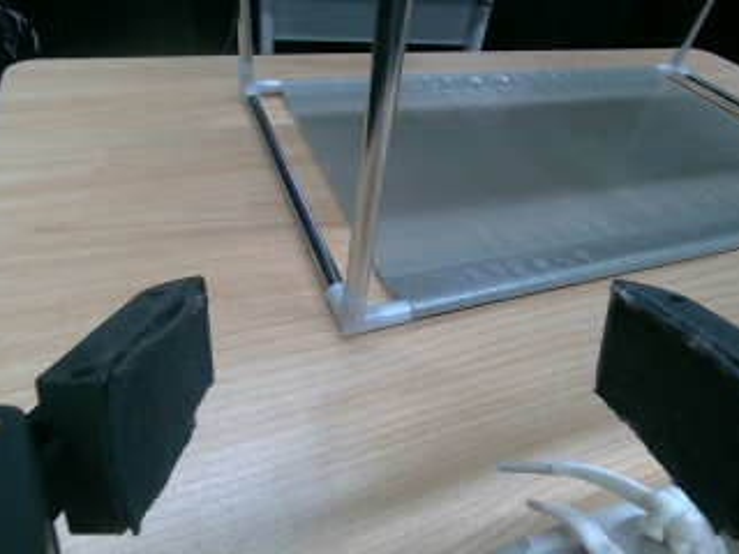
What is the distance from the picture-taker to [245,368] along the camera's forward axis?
0.218 meters

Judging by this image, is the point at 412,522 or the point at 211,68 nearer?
the point at 412,522

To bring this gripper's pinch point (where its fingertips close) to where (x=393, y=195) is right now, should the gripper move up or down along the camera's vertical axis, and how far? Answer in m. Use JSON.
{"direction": "up", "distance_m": 0.060}

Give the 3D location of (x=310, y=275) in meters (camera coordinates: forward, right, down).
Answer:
(0.263, -0.031, -0.001)

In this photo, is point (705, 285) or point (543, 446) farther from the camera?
point (705, 285)

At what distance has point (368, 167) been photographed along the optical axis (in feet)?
0.602

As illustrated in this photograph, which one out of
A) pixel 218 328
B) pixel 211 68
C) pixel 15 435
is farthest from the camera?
pixel 211 68

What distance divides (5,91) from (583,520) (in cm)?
44.8

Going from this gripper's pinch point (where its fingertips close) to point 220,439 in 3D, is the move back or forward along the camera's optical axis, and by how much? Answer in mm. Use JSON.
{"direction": "forward", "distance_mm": 79}

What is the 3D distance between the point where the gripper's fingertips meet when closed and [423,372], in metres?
0.121

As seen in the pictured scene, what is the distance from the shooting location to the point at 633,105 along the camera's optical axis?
1.575 feet

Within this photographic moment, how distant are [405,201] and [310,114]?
0.391 feet

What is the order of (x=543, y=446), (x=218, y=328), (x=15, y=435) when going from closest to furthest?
1. (x=15, y=435)
2. (x=543, y=446)
3. (x=218, y=328)

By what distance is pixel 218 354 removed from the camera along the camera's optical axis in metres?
0.221

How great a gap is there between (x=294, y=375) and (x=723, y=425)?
0.562 feet

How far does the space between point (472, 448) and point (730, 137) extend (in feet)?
1.413

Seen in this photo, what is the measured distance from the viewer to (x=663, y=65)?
56.3 cm

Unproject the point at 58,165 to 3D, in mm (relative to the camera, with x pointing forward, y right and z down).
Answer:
(304, -192, -69)

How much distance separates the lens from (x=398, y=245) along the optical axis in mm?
286

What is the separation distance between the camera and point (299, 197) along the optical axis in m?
0.300

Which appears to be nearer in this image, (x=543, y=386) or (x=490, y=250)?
(x=543, y=386)

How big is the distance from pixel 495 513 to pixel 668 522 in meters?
0.056

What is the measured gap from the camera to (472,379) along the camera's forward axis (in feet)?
0.750

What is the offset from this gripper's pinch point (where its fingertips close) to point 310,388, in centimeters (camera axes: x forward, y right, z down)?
(10.0, -3.2, 4.0)

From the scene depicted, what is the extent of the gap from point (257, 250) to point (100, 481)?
0.212 meters

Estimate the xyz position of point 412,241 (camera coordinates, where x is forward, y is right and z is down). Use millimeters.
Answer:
(290, 24, -21)

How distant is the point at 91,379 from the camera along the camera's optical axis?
61 millimetres
